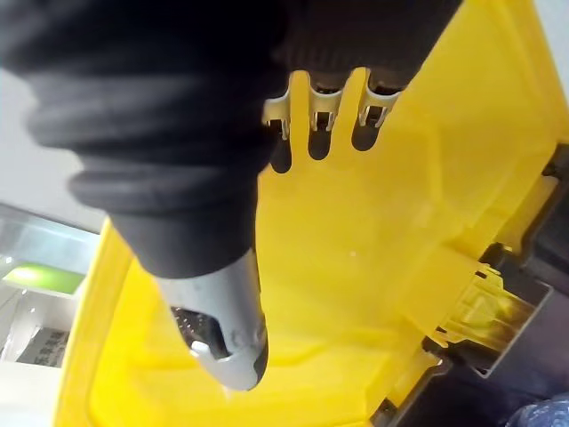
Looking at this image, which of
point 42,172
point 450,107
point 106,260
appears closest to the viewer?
point 106,260

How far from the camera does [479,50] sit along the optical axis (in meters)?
0.210

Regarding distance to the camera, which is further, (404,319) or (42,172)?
(404,319)

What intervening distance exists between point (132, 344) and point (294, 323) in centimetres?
13.4

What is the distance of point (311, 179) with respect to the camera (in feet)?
0.682

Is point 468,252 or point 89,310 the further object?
point 468,252

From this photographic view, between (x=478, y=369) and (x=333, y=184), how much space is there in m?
0.254

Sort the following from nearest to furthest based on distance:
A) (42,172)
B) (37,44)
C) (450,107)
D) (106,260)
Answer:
1. (37,44)
2. (106,260)
3. (42,172)
4. (450,107)

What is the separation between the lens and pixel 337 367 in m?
0.281

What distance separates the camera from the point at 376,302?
11.01 inches

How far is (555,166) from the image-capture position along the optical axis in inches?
10.41

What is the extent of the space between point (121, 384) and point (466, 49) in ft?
1.117

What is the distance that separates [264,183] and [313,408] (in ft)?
0.769

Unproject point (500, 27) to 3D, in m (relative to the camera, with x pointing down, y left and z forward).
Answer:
(-0.151, -0.172, 0.202)

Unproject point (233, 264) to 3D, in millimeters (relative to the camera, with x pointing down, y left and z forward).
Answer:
(9, 10, 62)

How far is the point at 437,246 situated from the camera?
0.930 feet

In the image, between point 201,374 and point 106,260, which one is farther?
point 201,374

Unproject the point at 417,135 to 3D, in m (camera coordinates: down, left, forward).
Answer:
(-0.075, -0.120, 0.230)

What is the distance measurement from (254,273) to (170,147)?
0.120ft

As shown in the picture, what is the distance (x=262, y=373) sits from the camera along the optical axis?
8.3 cm

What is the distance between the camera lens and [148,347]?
18.4cm

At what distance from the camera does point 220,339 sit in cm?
6.6
